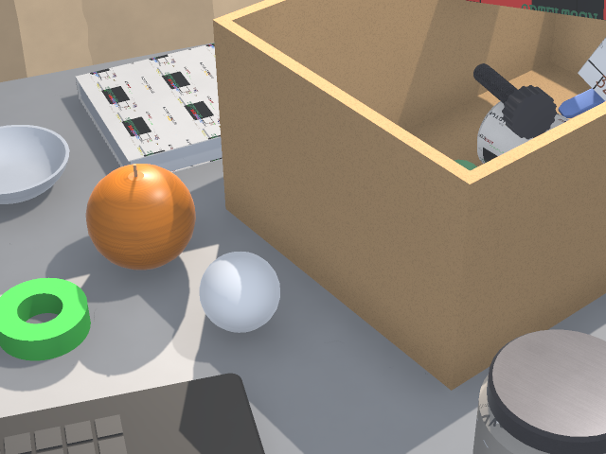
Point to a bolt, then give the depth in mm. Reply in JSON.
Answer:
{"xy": [519, 105], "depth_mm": 889}

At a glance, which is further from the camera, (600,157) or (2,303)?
(2,303)

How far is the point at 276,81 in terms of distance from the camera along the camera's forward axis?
2.663 feet

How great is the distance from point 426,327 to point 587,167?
14.7 cm

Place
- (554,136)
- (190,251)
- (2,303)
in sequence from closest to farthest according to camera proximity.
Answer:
(554,136)
(2,303)
(190,251)

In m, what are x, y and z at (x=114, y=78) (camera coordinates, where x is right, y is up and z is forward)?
(-0.170, 0.134, 1.068)

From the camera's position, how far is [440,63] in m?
1.020

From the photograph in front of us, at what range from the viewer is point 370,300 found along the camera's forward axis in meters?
0.827

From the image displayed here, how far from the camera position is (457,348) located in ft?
2.520

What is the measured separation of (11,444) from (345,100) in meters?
0.302

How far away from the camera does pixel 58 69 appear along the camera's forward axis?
132.2 cm

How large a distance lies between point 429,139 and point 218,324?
29.9cm

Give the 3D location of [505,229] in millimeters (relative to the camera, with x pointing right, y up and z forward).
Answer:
(125, -1, 734)

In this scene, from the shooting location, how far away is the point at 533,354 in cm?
63.2

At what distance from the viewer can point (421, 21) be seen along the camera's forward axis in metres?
0.977

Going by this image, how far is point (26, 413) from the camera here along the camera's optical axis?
76.2cm

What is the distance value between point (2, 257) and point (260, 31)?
263 mm

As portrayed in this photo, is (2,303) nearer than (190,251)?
Yes
